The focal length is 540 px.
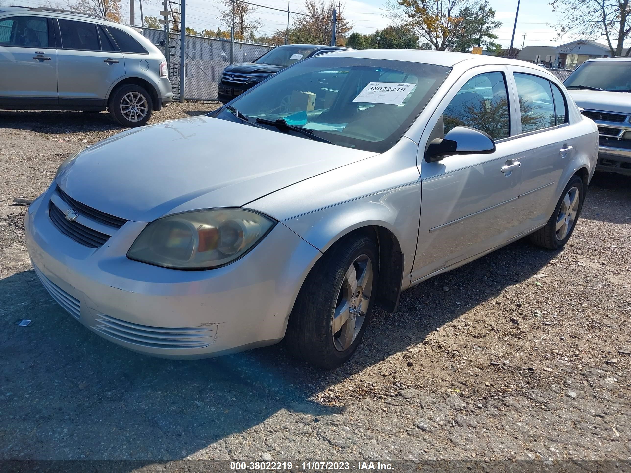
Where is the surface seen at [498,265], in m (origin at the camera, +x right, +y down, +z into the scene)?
(1.62, 0.25, 4.77)

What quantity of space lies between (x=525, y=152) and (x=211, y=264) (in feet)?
8.84

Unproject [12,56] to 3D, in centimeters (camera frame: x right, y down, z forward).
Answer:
(-466, -277, 828)

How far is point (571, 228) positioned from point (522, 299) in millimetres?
1614

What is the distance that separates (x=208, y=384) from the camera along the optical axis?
2.69 m

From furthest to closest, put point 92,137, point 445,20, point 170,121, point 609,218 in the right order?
point 445,20, point 92,137, point 609,218, point 170,121

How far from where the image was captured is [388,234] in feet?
9.73

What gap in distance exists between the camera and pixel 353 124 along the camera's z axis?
328 cm

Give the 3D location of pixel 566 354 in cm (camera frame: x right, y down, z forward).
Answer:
(157, 74, 337)

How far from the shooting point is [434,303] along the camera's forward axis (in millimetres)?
3906

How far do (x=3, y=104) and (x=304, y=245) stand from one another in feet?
26.0

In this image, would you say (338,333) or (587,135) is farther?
(587,135)

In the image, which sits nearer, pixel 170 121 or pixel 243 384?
pixel 243 384

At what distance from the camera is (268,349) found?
3.04 meters

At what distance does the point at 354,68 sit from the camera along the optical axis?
3.79 meters

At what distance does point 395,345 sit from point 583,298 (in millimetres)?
1861

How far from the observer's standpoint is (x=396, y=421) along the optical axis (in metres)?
2.59

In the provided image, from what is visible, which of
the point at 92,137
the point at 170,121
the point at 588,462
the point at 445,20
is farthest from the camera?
the point at 445,20

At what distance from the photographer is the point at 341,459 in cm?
231

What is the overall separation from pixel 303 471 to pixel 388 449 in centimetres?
41

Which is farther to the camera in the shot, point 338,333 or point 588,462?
point 338,333

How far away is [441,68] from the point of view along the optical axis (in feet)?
11.5

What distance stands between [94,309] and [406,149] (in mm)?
1837
